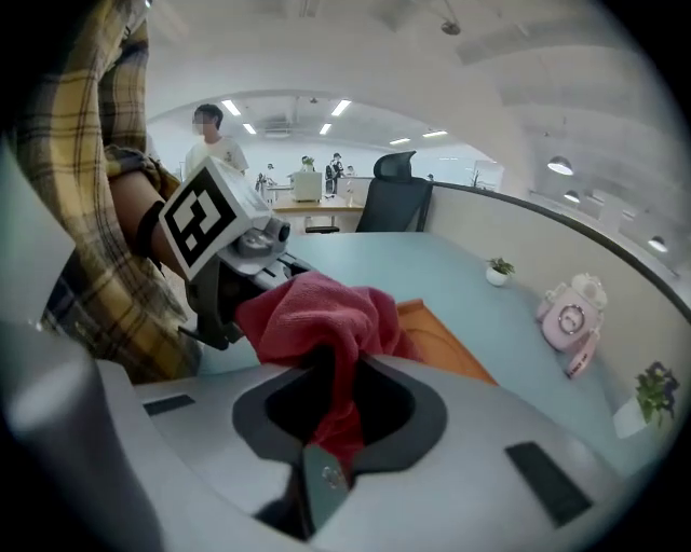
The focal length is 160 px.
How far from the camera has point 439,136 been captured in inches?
139.44

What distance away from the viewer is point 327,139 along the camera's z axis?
4326 mm

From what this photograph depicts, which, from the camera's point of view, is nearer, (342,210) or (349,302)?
(349,302)

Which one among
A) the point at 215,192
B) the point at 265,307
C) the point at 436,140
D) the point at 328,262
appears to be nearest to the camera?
the point at 215,192

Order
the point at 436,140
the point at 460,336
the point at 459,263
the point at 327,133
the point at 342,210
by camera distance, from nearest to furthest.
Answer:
the point at 460,336
the point at 459,263
the point at 342,210
the point at 436,140
the point at 327,133

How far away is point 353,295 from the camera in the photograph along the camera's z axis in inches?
4.43

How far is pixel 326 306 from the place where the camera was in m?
0.107

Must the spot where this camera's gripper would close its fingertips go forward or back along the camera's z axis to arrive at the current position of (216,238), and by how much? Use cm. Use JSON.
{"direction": "back", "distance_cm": 2.2}

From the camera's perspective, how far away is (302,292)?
108 mm

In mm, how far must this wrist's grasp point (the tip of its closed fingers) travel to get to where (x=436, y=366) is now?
95

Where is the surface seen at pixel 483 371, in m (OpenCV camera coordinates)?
(0.124, 0.091, 0.108)

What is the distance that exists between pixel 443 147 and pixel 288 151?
464.6cm

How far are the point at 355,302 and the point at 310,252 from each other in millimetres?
373

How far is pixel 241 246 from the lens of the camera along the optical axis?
0.344 ft

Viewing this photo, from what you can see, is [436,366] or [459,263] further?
[459,263]

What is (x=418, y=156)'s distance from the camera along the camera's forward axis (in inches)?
171.75

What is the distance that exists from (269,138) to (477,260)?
19.563ft

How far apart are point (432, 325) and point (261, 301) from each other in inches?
6.65

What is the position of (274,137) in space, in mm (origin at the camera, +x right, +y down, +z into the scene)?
(-2215, -4113, 3885)

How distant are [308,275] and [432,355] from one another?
0.134m

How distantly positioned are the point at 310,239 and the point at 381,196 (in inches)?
24.36

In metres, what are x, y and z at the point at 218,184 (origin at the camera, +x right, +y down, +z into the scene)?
(-0.082, -0.055, 0.080)

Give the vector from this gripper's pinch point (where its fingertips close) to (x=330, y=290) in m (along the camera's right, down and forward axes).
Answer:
(-0.004, -0.040, 0.005)

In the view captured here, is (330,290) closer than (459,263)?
Yes

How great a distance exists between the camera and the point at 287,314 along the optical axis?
0.336ft

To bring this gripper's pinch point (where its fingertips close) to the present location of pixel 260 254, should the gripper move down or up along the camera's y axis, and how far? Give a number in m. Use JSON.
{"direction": "up", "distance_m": 0.066}

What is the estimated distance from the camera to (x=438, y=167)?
4.003m
